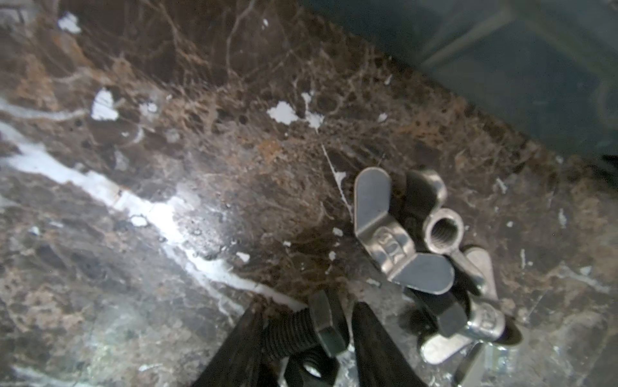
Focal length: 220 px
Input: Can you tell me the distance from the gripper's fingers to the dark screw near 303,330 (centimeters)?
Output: 0.7
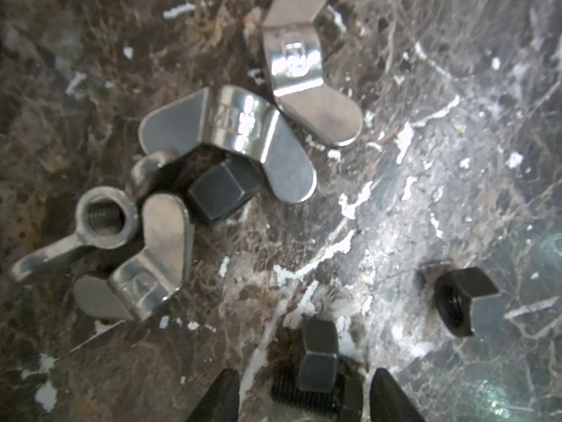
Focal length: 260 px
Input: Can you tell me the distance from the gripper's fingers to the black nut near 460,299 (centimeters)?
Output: 6.1
